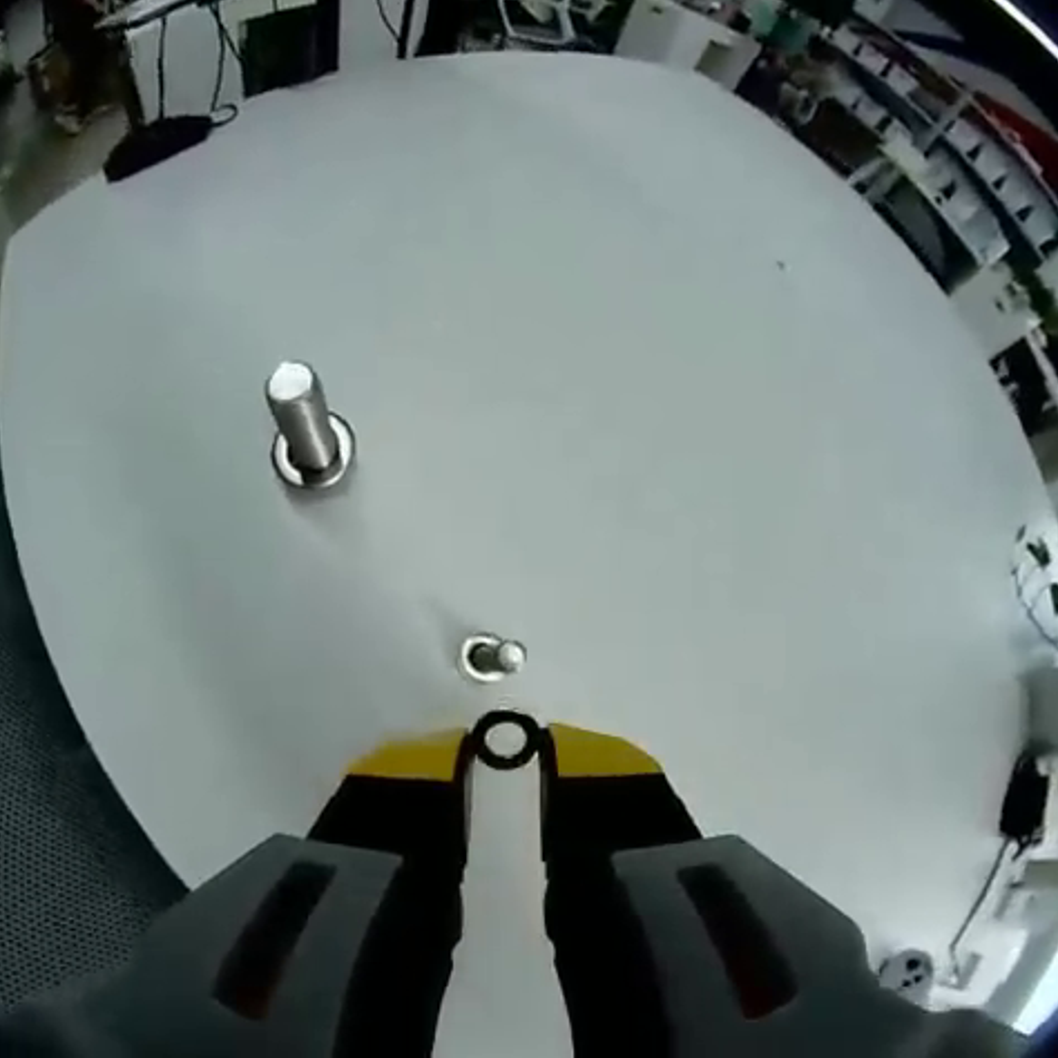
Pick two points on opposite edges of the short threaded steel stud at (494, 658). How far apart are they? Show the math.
True size ≈ 2.7 cm
Edges: (458, 658), (525, 658)
Size in the image = 525 − 458 = 67 px
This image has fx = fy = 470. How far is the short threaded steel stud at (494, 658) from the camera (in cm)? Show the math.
Distance from the camera = focal length × true size / size in the image = 470 × 2.7 / 67 = 18.9 cm
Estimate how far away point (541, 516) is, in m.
0.21
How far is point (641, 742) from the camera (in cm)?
18.8
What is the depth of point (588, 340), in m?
0.25
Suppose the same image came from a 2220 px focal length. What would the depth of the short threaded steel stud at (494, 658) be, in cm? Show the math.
Distance from the camera = focal length × true size / size in the image = 2220 × 2.7 / 67 = 89.5 cm
